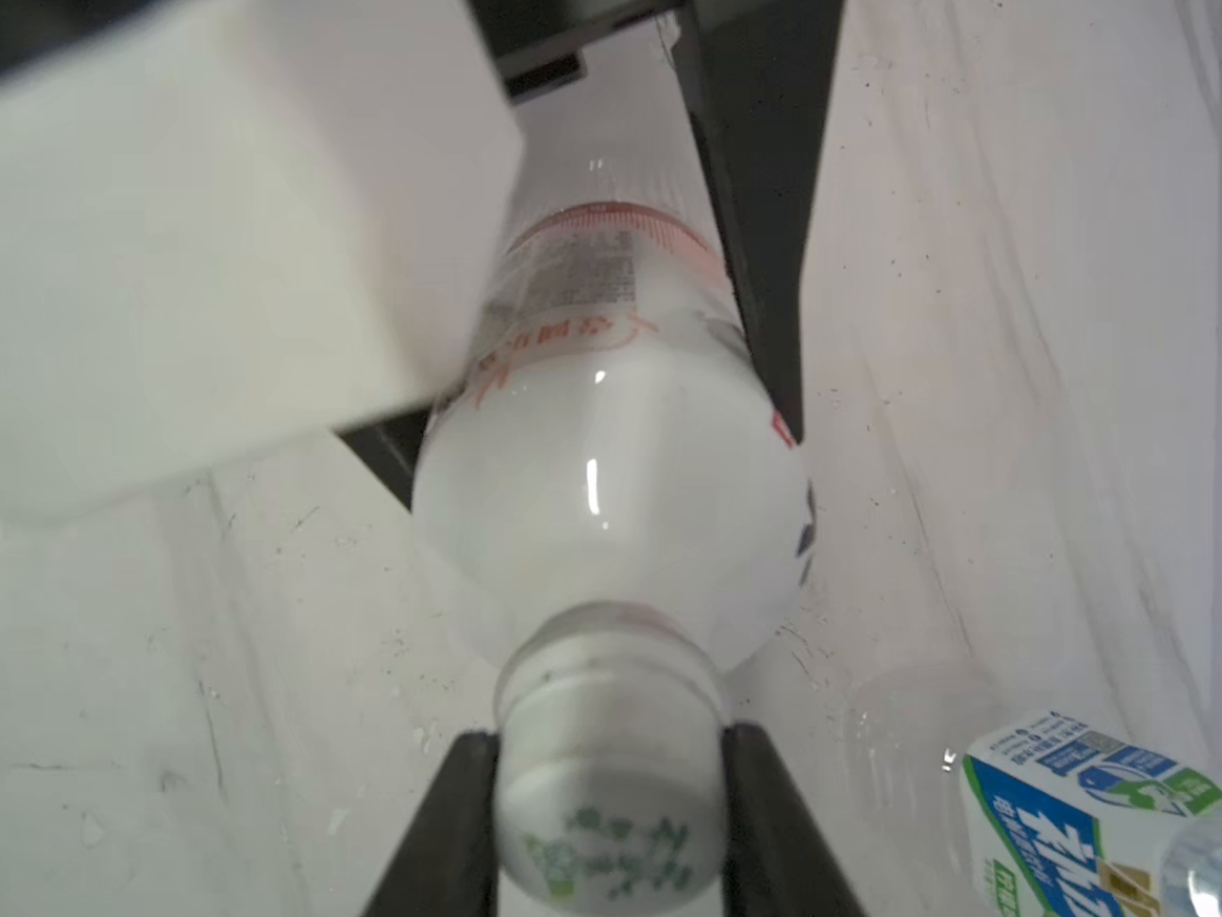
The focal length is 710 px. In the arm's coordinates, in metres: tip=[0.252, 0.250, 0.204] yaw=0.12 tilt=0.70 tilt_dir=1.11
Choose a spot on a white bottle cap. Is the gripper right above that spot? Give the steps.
White bottle cap: pixel (607, 832)
Going straight down, the gripper lands at: (608, 769)
Error right in the image: about -0.007 m
Error up in the image: about 0.000 m
Image right, in the arm's axes = (cos(yaw), sin(yaw)) = (cos(0.12), sin(0.12)) = (0.993, 0.120)
Image up, in the arm's axes = (-sin(yaw), cos(yaw)) = (-0.120, 0.993)
Move = error right * image right + error up * image up = -0.007 * (0.993, 0.120) + 0.000 * (-0.120, 0.993) = (-0.007, -0.001) m
New position = tip + move = (0.252, 0.250) + (-0.007, -0.001) = (0.245, 0.249) m
Length of the move = sqrt((-0.007)^2 + (-0.001)^2) = 0.007 m
Lined up (within 0.02 m)? 0.007 < 0.02, so yes
